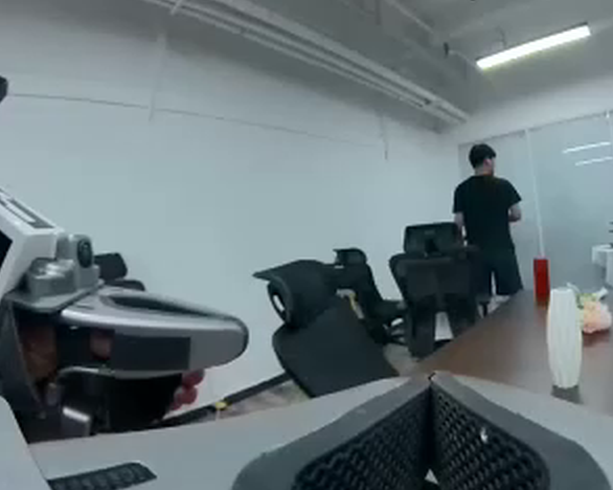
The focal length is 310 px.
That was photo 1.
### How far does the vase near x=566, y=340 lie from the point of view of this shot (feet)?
Roughly 1.5 feet.

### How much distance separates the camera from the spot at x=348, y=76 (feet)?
The spot at x=348, y=76 sits about 9.5 feet away.

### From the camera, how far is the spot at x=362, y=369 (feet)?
I'd estimate 2.9 feet.

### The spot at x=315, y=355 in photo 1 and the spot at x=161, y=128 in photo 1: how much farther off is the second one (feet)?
5.0 feet.

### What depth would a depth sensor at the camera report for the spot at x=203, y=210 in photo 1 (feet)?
The spot at x=203, y=210 in photo 1 sits about 8.1 feet away.

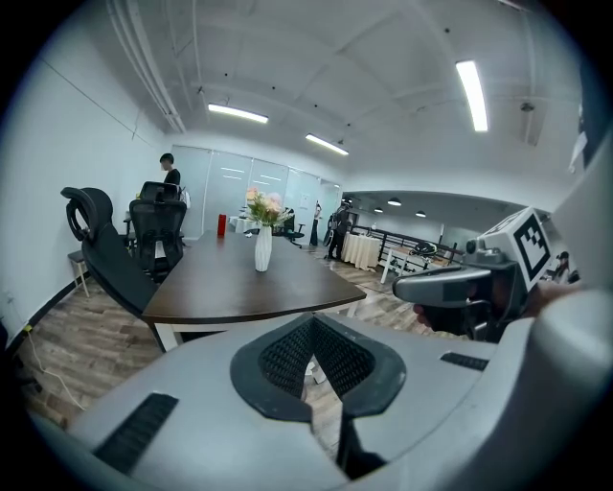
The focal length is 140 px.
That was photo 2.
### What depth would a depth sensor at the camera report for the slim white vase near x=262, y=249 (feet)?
2.0 feet.

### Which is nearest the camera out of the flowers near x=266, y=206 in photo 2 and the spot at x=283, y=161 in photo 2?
That would be the flowers near x=266, y=206 in photo 2.

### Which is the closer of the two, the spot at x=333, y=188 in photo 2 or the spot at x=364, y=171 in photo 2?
the spot at x=364, y=171 in photo 2

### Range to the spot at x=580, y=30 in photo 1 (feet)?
Looks like 5.6 feet.

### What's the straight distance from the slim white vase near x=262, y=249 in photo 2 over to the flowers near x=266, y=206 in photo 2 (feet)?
The distance is about 0.6 feet.

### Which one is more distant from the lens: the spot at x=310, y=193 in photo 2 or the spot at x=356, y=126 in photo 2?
I'd go with the spot at x=310, y=193 in photo 2.

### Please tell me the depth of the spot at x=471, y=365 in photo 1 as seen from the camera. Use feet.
Looks like 2.3 feet.

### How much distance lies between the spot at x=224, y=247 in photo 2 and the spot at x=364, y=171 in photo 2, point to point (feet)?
Approximately 16.0 feet.

